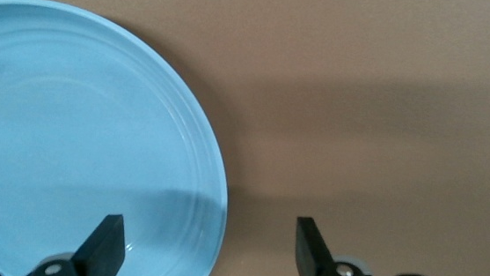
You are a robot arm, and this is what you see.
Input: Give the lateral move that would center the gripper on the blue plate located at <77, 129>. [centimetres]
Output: Something like 7.8 centimetres to the left.
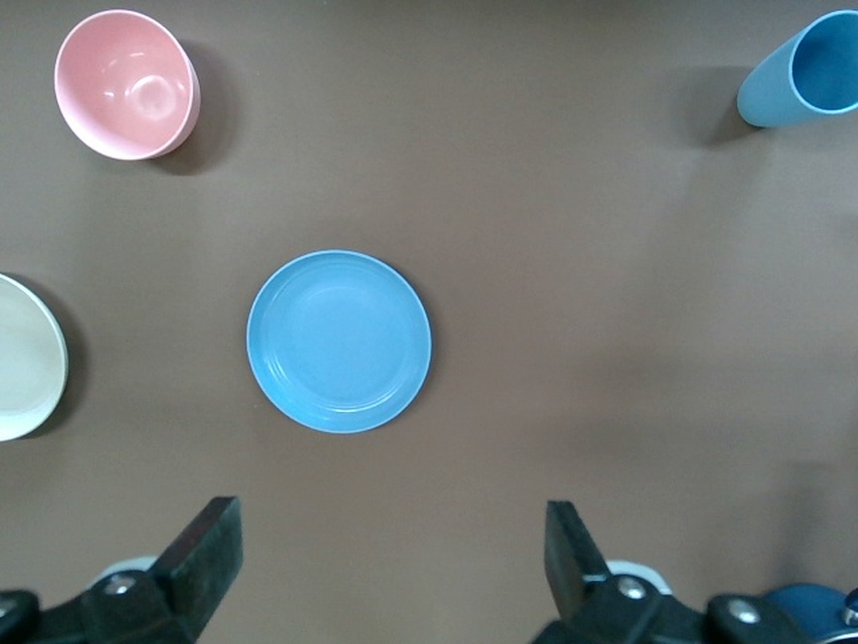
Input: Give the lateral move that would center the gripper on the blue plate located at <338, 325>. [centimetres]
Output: Something like 8.9 centimetres to the left.
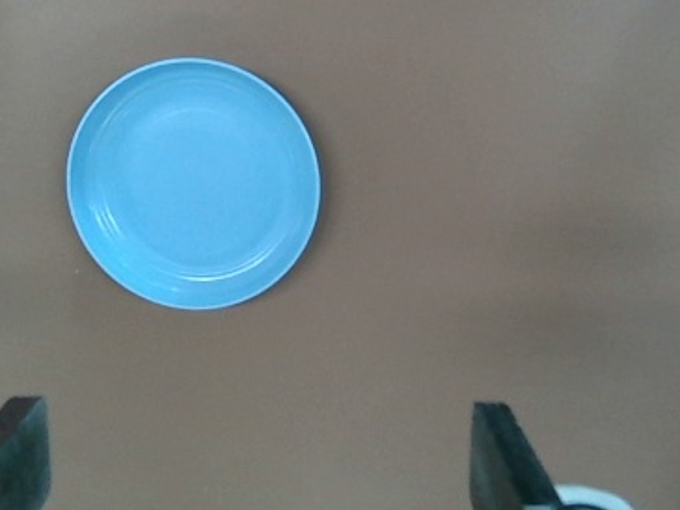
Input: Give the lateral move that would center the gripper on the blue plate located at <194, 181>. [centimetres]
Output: Something like 8.1 centimetres to the left.
